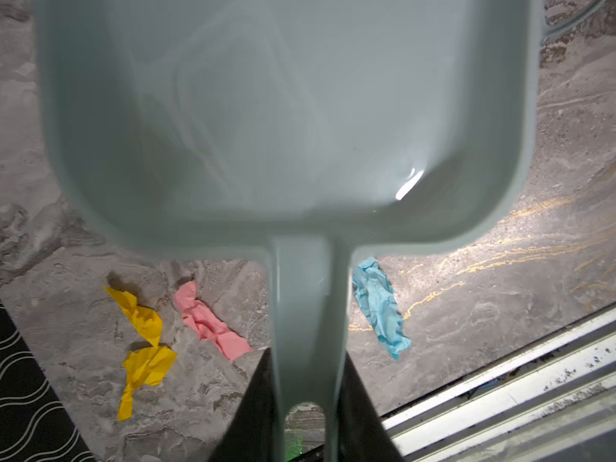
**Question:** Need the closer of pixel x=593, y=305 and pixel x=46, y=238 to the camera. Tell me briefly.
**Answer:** Looks like pixel x=593, y=305.

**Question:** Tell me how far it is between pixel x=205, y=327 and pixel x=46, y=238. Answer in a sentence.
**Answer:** They're about 23.0 cm apart.

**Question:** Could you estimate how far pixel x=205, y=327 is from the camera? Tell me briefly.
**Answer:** 28.6 cm from the camera.

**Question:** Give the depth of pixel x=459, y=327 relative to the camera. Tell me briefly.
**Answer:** About 24.9 cm from the camera.

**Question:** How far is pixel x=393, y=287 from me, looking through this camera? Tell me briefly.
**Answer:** Estimated at 25.5 cm.

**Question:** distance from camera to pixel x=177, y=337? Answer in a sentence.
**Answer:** That's 30.5 cm.

